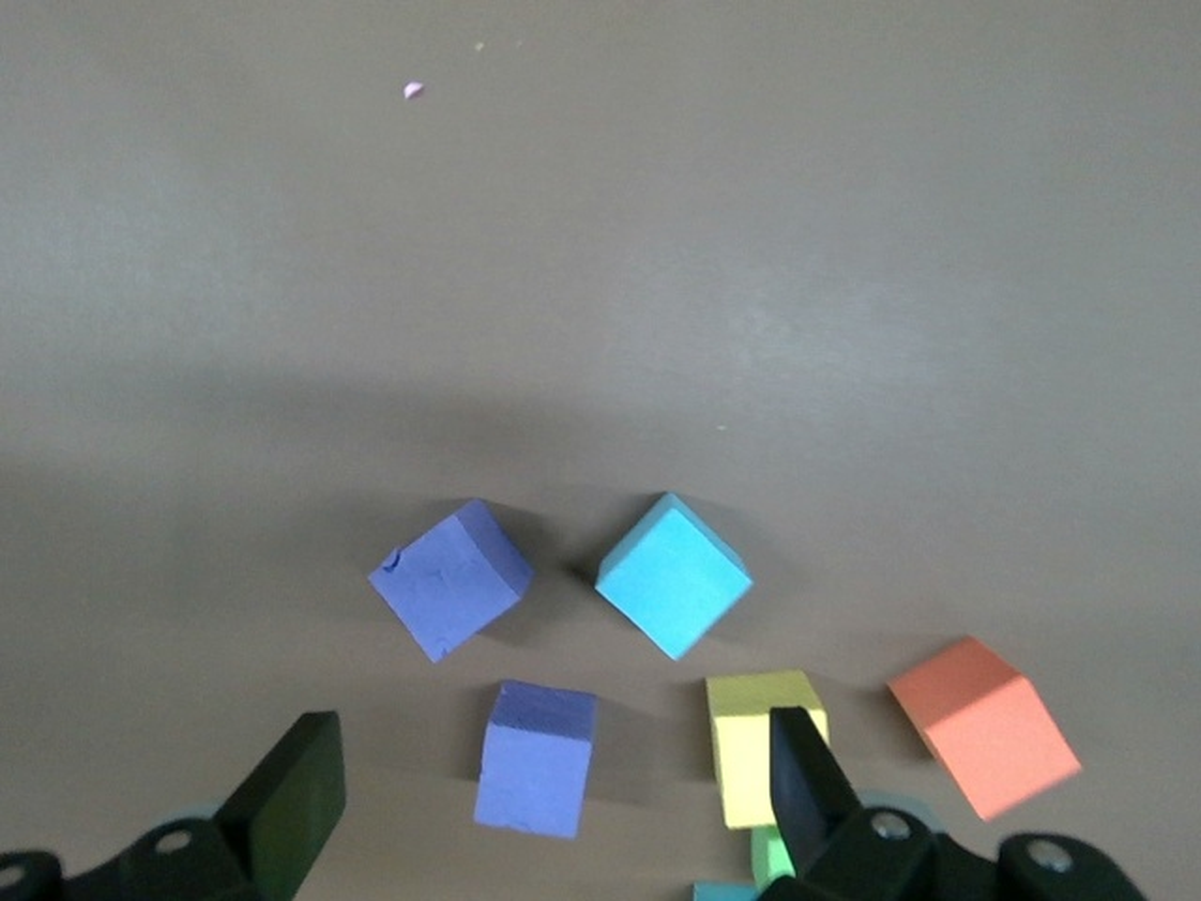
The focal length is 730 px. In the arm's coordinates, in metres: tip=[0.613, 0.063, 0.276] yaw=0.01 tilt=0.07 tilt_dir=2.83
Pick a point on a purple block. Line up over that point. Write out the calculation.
Purple block: at (447, 582)
Going straight down, the gripper lands at: (614, 508)
Error right in the image ≈ -0.085 m
Error up in the image ≈ -0.028 m
Image right, in the arm's axes = (cos(yaw), sin(yaw)) = (cos(0.01), sin(0.01)) = (1.000, 0.010)
Image up, in the arm's axes = (-sin(yaw), cos(yaw)) = (-0.010, 1.000)
Move = error right × image right + error up × image up = -0.085 × (1.000, 0.010) + (-0.028) × (-0.010, 1.000) = (-0.085, -0.029) m
Target = tip + move = (0.613, 0.063) + (-0.085, -0.029) = (0.528, 0.034) m
Length of the move = √((-0.085)² + (-0.029)²) = 0.090 m
Lined up to begin with (within 0.02 m)? 0.090 ≥ 0.02, so no
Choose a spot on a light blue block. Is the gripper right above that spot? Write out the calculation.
Light blue block: at (672, 577)
Going straight down, the gripper lands at: (614, 508)
Error right in the image ≈ 0.033 m
Error up in the image ≈ -0.025 m
Image right, in the arm's axes = (cos(yaw), sin(yaw)) = (cos(0.01), sin(0.01)) = (1.000, 0.010)
Image up, in the arm's axes = (-sin(yaw), cos(yaw)) = (-0.010, 1.000)
Move = error right × image right + error up × image up = 0.033 × (1.000, 0.010) + (-0.025) × (-0.010, 1.000) = (0.033, -0.025) m
Target = tip + move = (0.613, 0.063) + (0.033, -0.025) = (0.646, 0.038) m
Length of the move = √(0.033² + (-0.025)²) = 0.041 m
Lined up (within 0.02 m)? 0.041 ≥ 0.02, so no
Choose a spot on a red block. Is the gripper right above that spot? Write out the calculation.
Red block: at (978, 712)
Going straight down, the gripper lands at: (614, 508)
Error right in the image ≈ 0.191 m
Error up in the image ≈ -0.097 m
Image right, in the arm's axes = (cos(yaw), sin(yaw)) = (cos(0.01), sin(0.01)) = (1.000, 0.010)
Image up, in the arm's axes = (-sin(yaw), cos(yaw)) = (-0.010, 1.000)
Move = error right × image right + error up × image up = 0.191 × (1.000, 0.010) + (-0.097) × (-0.010, 1.000) = (0.192, -0.095) m
Target = tip + move = (0.613, 0.063) + (0.192, -0.095) = (0.805, -0.032) m
Length of the move = √(0.192² + (-0.095)²) = 0.214 m
Lined up (within 0.02 m)? 0.214 ≥ 0.02, so no
